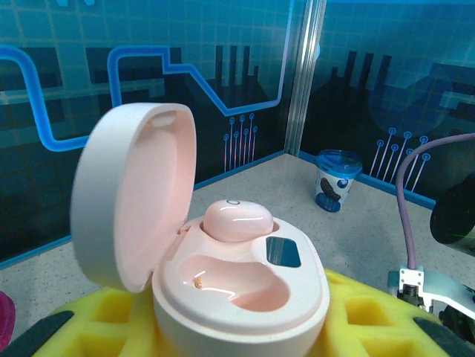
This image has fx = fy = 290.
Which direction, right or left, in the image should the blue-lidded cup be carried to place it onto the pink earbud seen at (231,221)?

Left

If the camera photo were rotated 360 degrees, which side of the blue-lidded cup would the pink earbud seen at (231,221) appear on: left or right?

Left

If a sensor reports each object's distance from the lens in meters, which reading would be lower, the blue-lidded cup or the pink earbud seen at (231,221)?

The pink earbud

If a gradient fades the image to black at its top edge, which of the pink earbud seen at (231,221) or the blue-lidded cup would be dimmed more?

The blue-lidded cup

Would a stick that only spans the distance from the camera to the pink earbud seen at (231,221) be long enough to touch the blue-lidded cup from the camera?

No

